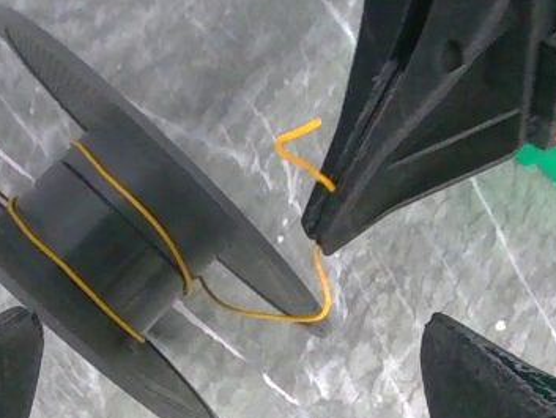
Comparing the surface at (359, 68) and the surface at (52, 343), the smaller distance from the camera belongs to the surface at (359, 68).
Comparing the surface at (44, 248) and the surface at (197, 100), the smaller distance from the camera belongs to the surface at (44, 248).
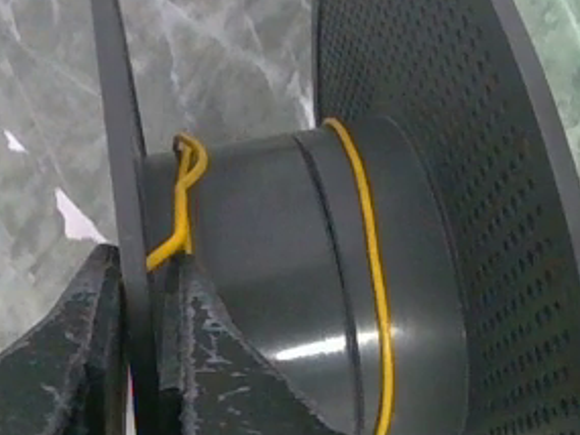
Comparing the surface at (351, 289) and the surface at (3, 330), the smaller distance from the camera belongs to the surface at (351, 289).
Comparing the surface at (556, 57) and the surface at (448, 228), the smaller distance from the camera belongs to the surface at (448, 228).
